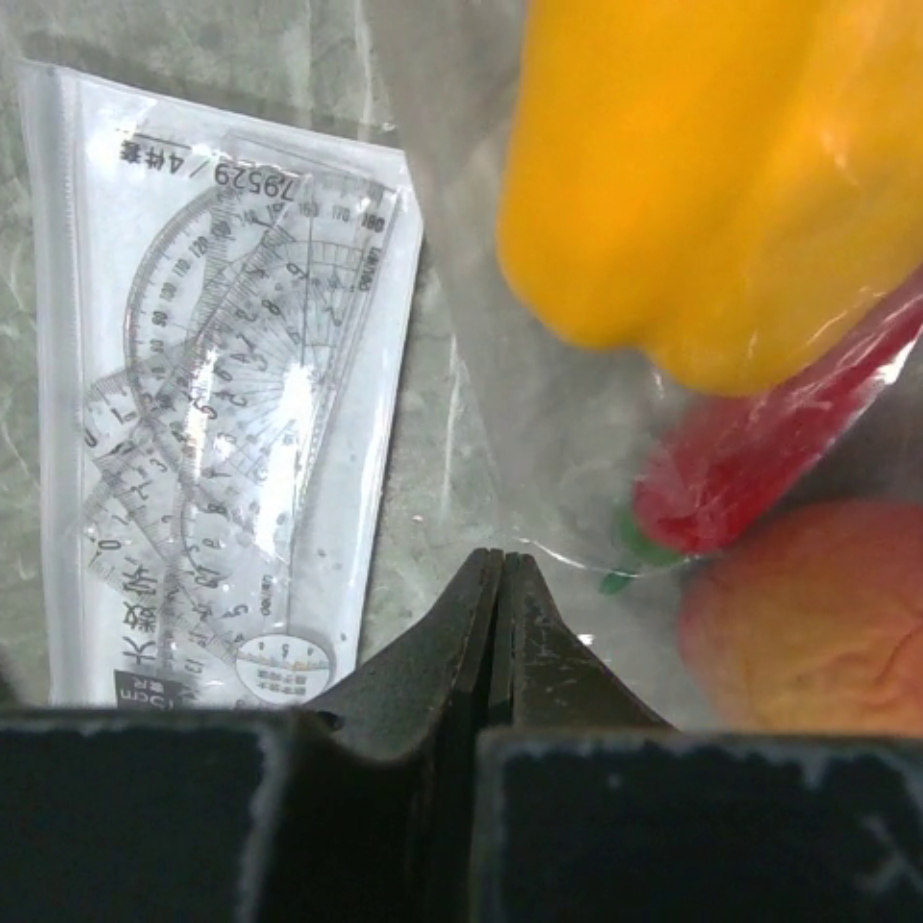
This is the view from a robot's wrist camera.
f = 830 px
Question: In terms of distance from the camera, is the orange-yellow bell pepper closer or farther than the peach?
1: closer
2: farther
Answer: 1

Question: which direction should the gripper slide sideways so it gets farther from the peach?
1: right
2: left
Answer: 2

Question: If the camera stays put, does the orange-yellow bell pepper need to go right or left to end up horizontally centred?
1: left
2: right
Answer: 1

Question: Which way in the image, up or down, should the robot move the orange-yellow bell pepper to put it at the peach?
1: up
2: down
Answer: 2

